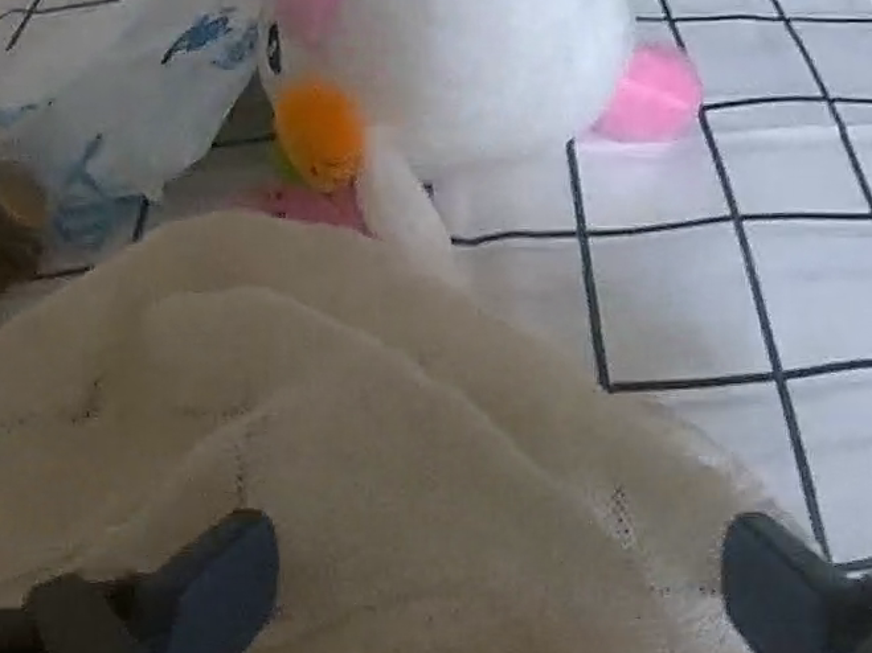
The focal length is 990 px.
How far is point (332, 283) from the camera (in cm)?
18.5
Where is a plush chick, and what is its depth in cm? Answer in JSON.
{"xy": [319, 123], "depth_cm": 20.7}
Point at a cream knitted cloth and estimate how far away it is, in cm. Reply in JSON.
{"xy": [496, 619], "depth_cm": 13.7}
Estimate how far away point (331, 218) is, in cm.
23.6
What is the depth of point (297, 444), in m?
0.147
